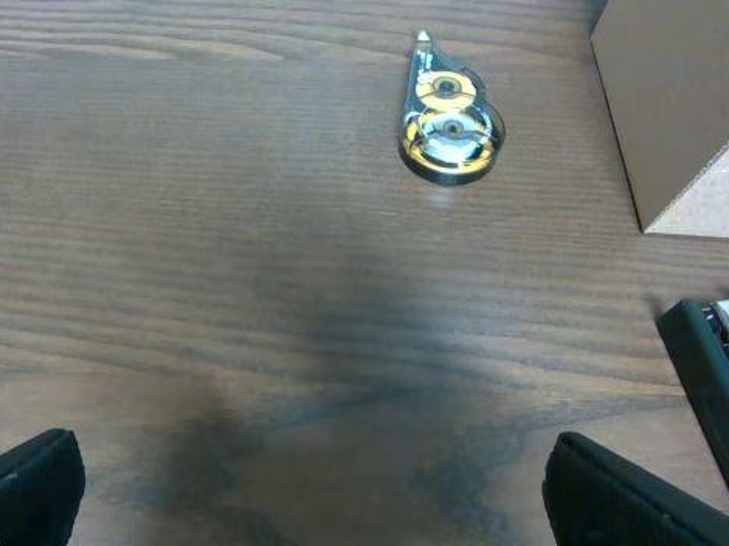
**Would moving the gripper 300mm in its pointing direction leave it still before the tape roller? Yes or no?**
no

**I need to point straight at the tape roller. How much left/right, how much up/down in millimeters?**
right by 64 and up by 30

